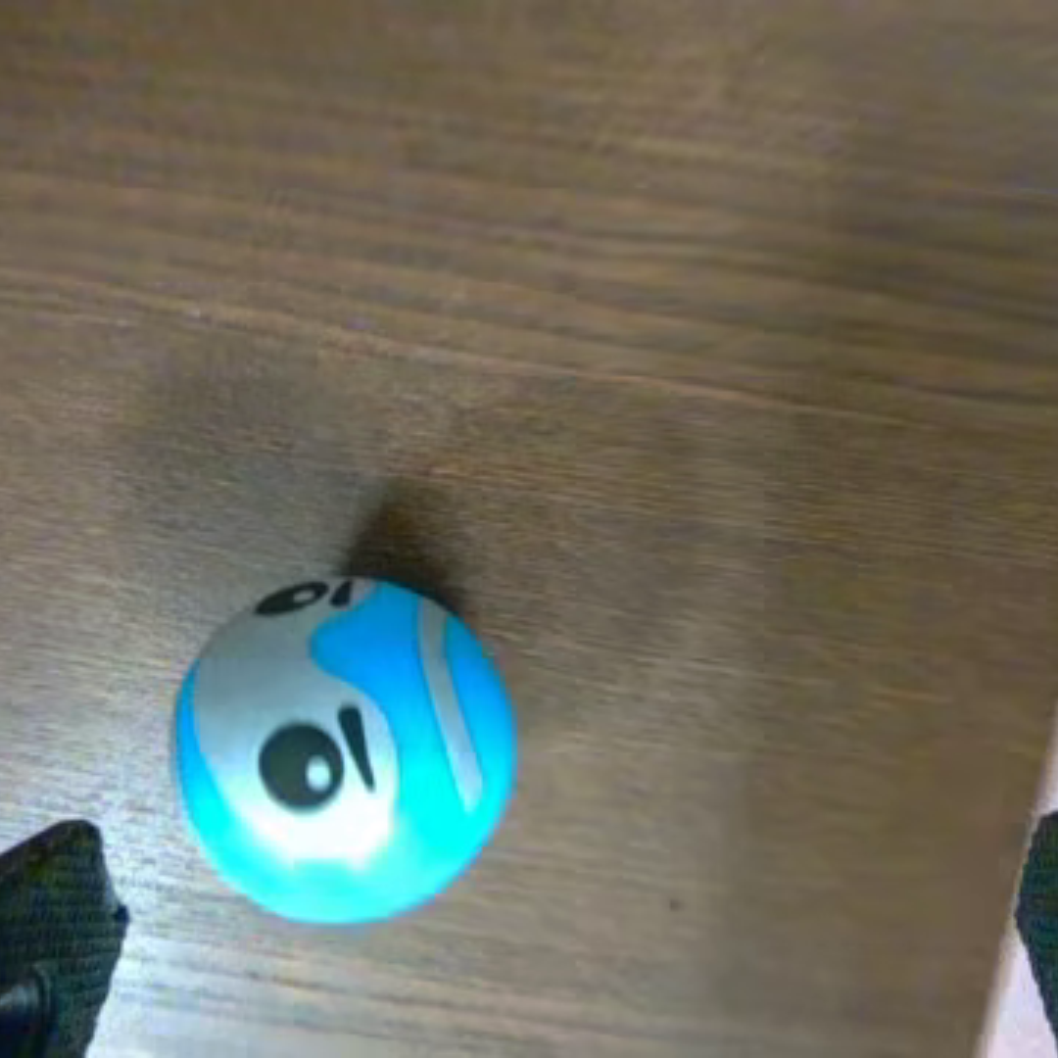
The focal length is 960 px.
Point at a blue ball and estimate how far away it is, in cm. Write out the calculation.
Location: (345, 709)
Opposite edges: (345, 580), (345, 921)
Size in pixels = 921 - 580 = 341 px
True size ~ 5.6 cm
Depth = focal length * true size / size in pixels = 960 * 5.6 / 341 = 15.8 cm
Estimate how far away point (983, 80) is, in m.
0.165
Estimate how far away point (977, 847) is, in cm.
19.6
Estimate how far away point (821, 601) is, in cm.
18.9
